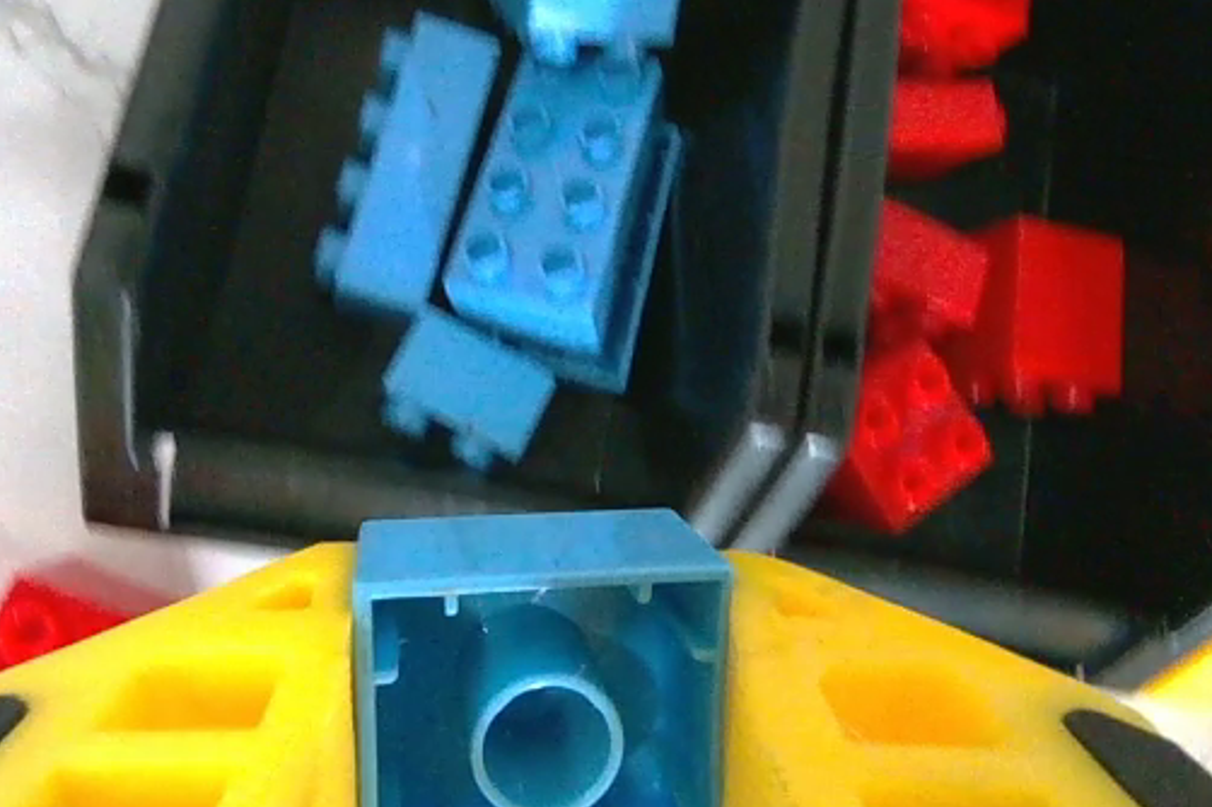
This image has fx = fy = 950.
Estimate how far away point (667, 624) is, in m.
0.081
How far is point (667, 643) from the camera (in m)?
0.081
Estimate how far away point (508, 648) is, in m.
0.085
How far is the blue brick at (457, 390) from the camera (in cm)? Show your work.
Actual size ≈ 3.3 cm
Edge pixels: (393, 358), (533, 429)
Size in the image = √((533 − 393)² + (429 − 358)²) = 157 px
Depth = focal length × actual size ÷ size in the image = 950 × 3.3 ÷ 157 = 20.0 cm
